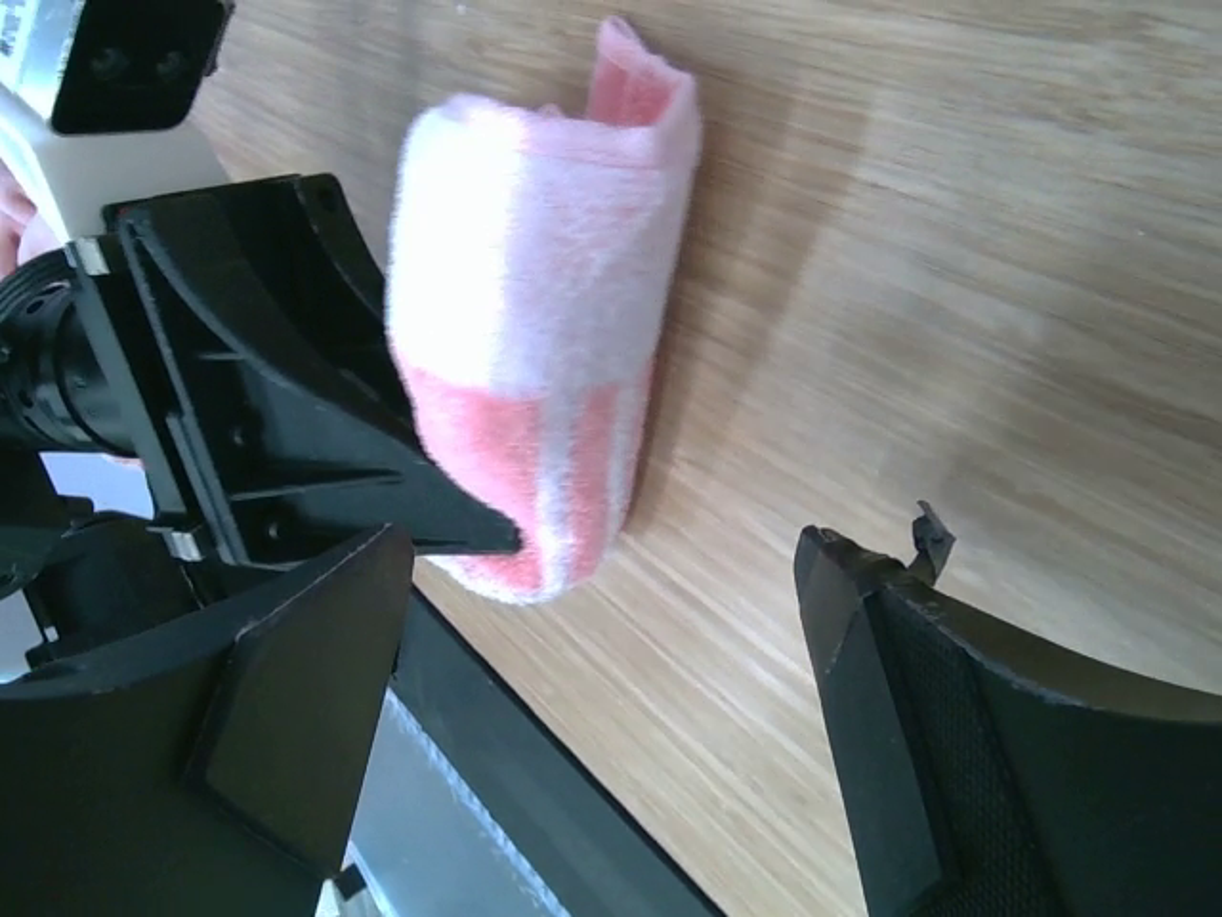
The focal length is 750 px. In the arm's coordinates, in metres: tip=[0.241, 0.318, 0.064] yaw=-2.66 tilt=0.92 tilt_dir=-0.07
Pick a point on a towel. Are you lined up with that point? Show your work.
Towel: at (537, 228)
Spot straight below the gripper: (773, 466)
Offset right in the picture ≈ -0.027 m
Offset up in the picture ≈ 0.059 m
Picture right, in the arm's axes = (cos(yaw), sin(yaw)) = (cos(-2.66), sin(-2.66)) = (-0.886, -0.463)
Picture up, in the arm's axes = (-sin(yaw), cos(yaw)) = (0.463, -0.886)
Move = offset right × picture right + offset up × picture up = -0.027 × (-0.886, -0.463) + 0.059 × (0.463, -0.886) = (0.051, -0.040) m
Target = tip + move = (0.241, 0.318) + (0.051, -0.040) = (0.292, 0.278) m
Distance to move = √(0.051² + (-0.040)²) = 0.065 m
Lined up (within 0.02 m)? 0.065 ≥ 0.02, so no
